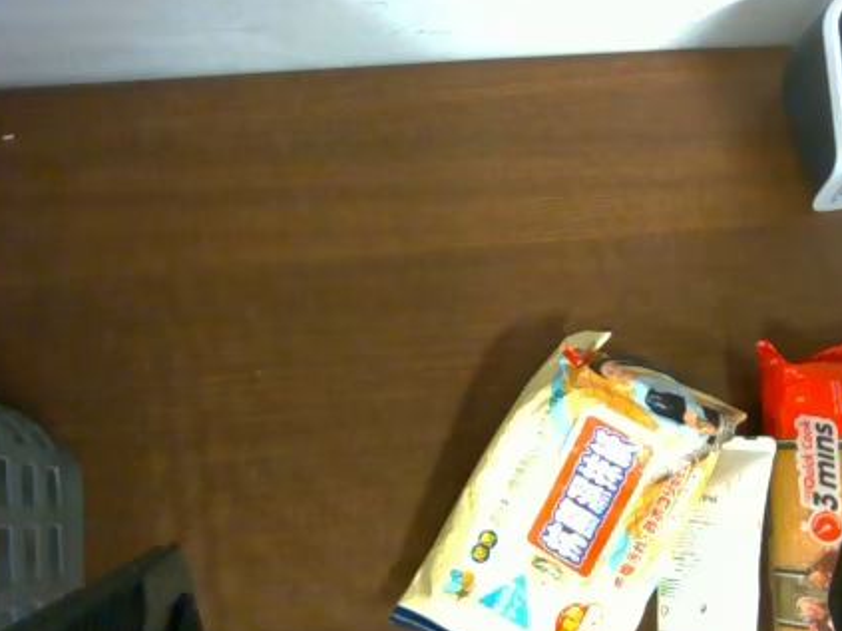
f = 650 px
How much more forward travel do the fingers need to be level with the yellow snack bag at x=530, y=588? 20.1 centimetres.
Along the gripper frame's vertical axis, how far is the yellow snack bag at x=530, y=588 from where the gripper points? Down: 21.4 centimetres.
